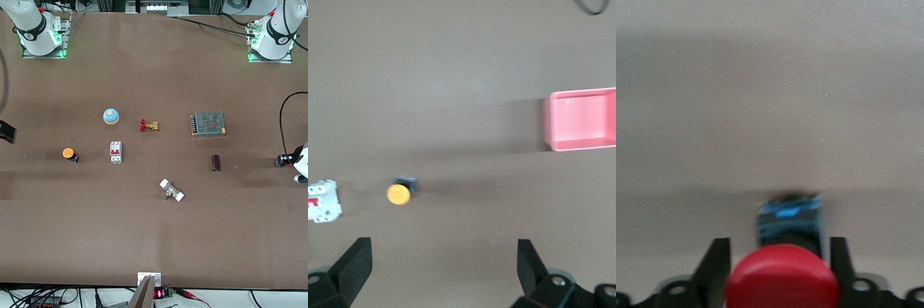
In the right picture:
1. Estimate the distance from the fingertips to the red button at (783, 292). Use cm. No need to be exact. Format: JSON
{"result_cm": 4}
